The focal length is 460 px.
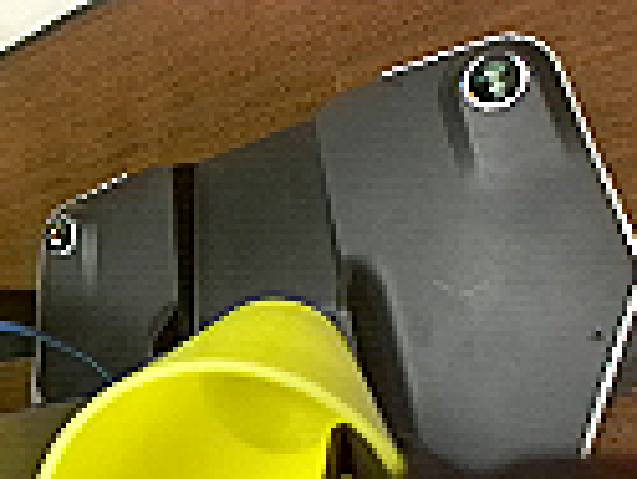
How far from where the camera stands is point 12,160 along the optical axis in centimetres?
95.3

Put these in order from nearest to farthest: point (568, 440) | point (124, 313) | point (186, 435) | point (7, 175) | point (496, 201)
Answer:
point (186, 435) → point (568, 440) → point (496, 201) → point (124, 313) → point (7, 175)

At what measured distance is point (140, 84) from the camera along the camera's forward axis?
86.8 centimetres

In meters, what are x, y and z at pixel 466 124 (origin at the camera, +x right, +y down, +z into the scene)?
(0.138, -0.108, 0.440)

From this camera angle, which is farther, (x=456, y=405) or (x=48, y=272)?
(x=48, y=272)

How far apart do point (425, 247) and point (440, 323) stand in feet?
0.227

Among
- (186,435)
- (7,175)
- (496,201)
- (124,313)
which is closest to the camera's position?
(186,435)

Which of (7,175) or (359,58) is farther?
(7,175)

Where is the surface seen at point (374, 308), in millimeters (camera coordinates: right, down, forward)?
(50, 62, 417)

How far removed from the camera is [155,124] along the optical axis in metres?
0.832

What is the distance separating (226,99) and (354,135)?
15.59 inches

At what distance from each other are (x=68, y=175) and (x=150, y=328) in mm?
531

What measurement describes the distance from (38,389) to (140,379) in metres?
0.562

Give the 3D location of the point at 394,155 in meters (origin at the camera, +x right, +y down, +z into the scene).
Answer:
(0.075, -0.083, 0.457)

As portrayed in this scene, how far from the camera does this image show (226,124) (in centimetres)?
77.7

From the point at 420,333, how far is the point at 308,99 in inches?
16.79

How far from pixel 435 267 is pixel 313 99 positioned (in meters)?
0.377

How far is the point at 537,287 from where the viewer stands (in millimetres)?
381

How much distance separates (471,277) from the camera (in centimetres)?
40.1

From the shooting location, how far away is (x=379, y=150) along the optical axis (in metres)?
0.463

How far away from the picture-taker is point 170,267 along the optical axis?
1.734 feet

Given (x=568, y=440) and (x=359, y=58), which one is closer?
(x=568, y=440)

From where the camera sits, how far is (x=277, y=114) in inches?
28.41
